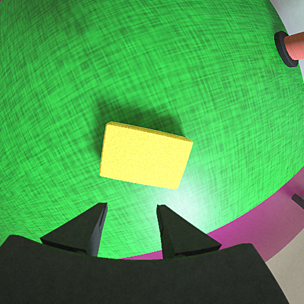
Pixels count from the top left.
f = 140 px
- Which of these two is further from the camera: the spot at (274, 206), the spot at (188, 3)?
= spot at (274, 206)
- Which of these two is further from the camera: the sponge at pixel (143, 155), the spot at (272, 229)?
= spot at (272, 229)
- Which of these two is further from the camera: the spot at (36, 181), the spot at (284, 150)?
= spot at (284, 150)
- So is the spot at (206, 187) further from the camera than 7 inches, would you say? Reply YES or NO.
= YES
